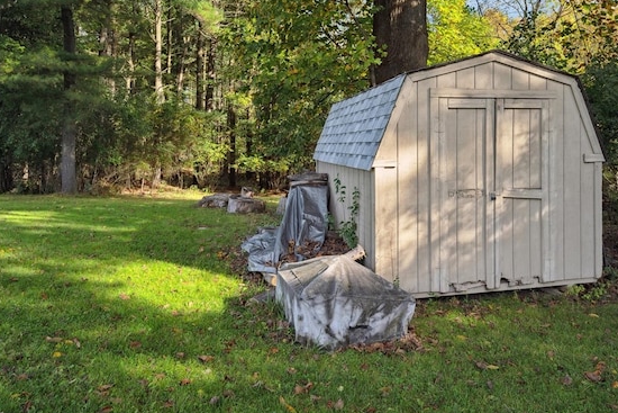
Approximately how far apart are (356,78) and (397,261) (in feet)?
18.2

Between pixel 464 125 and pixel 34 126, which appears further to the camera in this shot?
pixel 34 126

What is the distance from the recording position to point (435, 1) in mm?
18980

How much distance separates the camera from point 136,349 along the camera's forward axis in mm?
4409

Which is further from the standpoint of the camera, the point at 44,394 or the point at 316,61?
the point at 316,61

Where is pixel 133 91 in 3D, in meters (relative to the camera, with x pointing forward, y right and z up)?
(23.48, -8.21, 5.36)

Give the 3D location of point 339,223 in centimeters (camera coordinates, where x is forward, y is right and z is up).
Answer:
(742, 46, -25)

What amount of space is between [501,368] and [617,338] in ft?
5.29

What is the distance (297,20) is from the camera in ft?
32.3

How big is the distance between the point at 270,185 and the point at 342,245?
1875cm

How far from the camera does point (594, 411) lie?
3.49 meters

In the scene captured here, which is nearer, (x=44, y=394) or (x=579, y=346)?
(x=44, y=394)

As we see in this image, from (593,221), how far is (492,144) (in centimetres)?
174

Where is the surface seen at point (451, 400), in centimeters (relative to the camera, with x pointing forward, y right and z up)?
(364, 104, -142)

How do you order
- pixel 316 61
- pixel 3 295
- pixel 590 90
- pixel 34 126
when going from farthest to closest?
1. pixel 34 126
2. pixel 316 61
3. pixel 590 90
4. pixel 3 295

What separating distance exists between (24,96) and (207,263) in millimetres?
13505

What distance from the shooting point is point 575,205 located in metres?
6.19

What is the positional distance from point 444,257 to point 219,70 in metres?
22.4

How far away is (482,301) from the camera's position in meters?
6.06

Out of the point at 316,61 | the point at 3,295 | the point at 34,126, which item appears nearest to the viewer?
the point at 3,295

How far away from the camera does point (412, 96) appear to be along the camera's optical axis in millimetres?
5716

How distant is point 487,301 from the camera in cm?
606

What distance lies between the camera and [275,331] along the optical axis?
4946 mm
